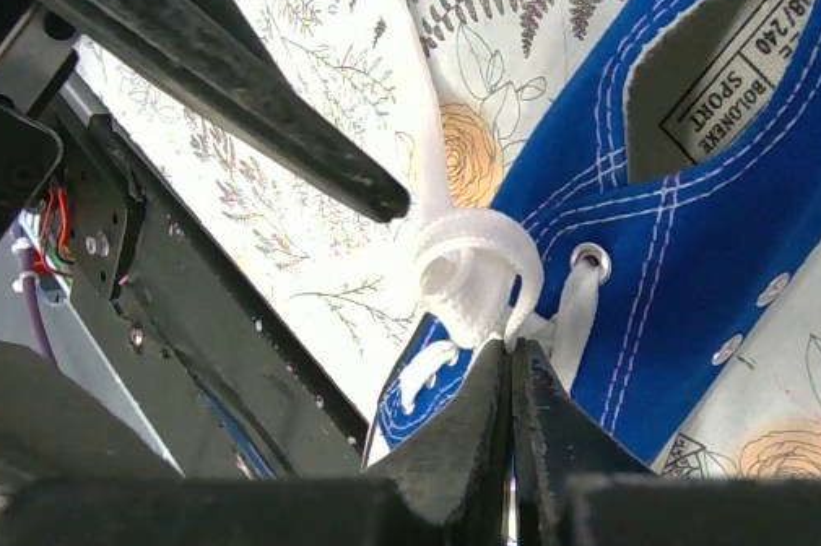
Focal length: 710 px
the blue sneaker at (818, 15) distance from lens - 4.1 inches.
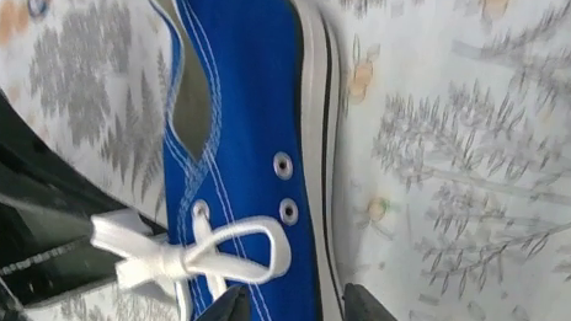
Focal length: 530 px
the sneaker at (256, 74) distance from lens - 7.9 inches.
